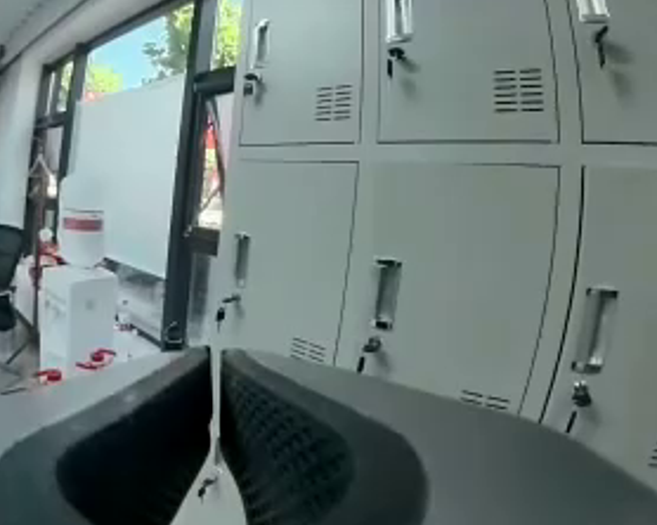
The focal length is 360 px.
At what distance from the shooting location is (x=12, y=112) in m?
2.55

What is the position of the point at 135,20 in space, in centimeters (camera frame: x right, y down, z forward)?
(-139.8, -183.0, 201.4)

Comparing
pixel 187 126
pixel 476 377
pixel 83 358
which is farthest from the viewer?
pixel 187 126

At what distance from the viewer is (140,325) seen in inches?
84.14

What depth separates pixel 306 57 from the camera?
0.62 metres

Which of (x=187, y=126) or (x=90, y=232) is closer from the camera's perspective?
(x=90, y=232)

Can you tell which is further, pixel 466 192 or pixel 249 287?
pixel 249 287

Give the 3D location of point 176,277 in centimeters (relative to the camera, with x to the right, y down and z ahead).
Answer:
(-85.5, 11.7, 195.0)

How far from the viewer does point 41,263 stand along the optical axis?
2.03 m

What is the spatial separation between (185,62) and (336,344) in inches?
81.01

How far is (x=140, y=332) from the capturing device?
2.08 metres

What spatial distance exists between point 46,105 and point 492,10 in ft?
13.80

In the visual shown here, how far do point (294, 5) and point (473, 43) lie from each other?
0.37 meters

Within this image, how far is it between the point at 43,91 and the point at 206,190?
289.1 centimetres

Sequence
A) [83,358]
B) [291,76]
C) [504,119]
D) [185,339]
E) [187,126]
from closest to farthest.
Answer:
[504,119] < [291,76] < [83,358] < [187,126] < [185,339]

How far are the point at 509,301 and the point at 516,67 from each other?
331mm

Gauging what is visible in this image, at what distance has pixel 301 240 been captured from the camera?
66.8 centimetres

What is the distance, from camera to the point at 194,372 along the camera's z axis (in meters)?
0.10

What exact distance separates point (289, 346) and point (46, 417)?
0.66 metres

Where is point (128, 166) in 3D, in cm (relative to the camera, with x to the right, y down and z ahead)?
(-137.6, -63.1, 215.6)

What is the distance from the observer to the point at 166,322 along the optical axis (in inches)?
78.23

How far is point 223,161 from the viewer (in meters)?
1.88

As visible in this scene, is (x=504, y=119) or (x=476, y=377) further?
(x=476, y=377)
